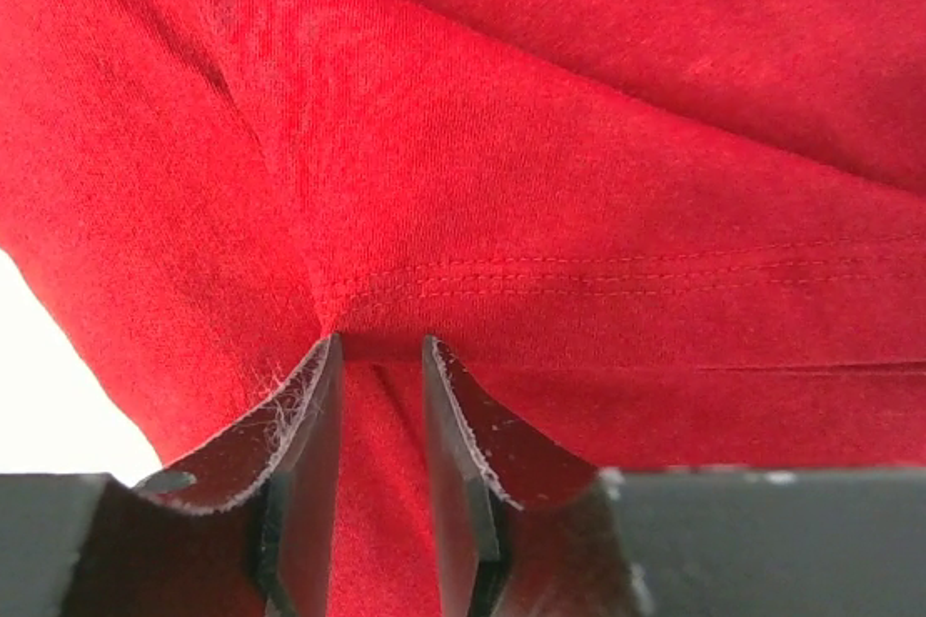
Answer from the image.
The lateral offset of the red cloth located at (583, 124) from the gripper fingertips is 4 centimetres right.
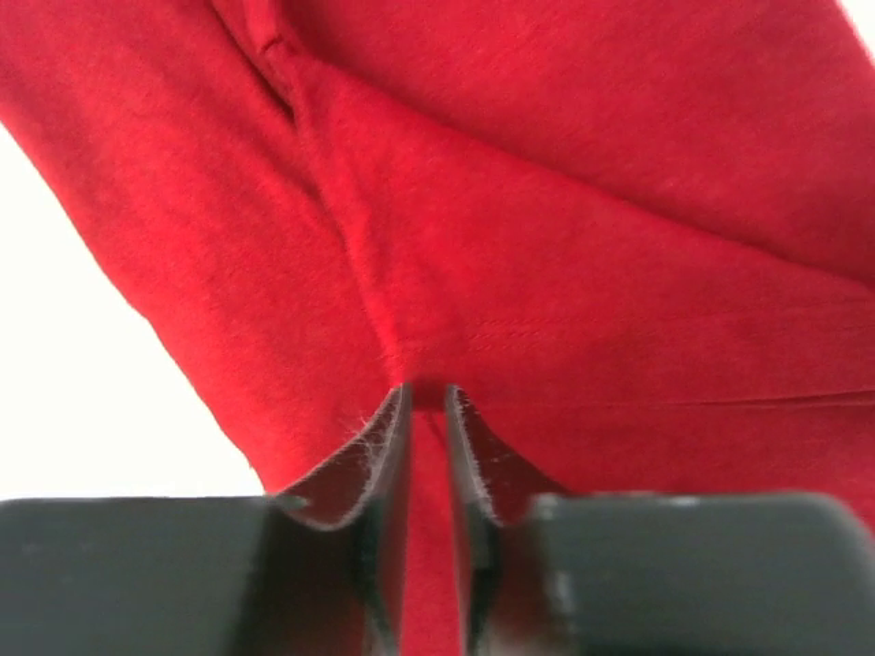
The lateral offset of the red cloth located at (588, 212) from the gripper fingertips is 4 centimetres right.
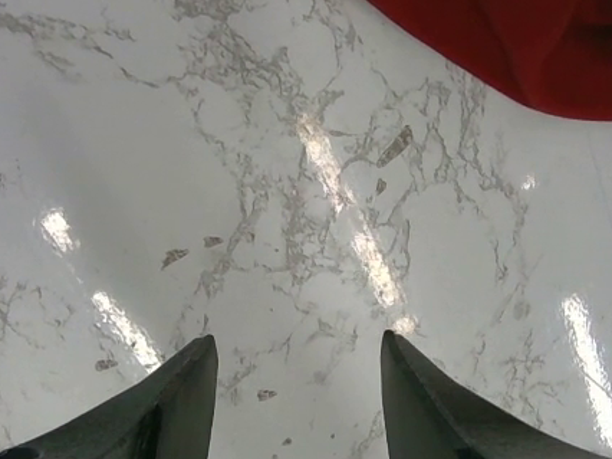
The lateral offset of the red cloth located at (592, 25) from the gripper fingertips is 15 centimetres right.
